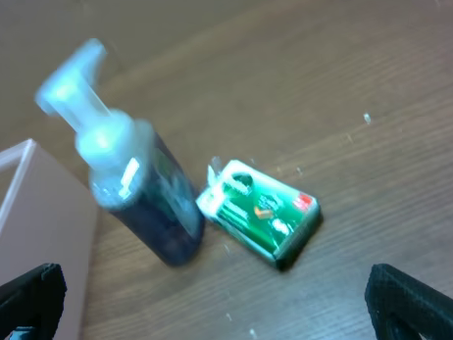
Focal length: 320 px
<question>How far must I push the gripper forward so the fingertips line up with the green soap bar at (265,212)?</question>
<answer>about 0.129 metres</answer>
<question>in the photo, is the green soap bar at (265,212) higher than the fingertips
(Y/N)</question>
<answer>Y</answer>
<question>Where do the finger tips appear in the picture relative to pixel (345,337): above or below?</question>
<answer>above</answer>
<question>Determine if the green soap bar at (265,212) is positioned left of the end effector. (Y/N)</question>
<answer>N</answer>
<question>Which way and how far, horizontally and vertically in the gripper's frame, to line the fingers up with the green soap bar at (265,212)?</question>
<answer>right: 0.039 metres; down: 0.058 metres</answer>
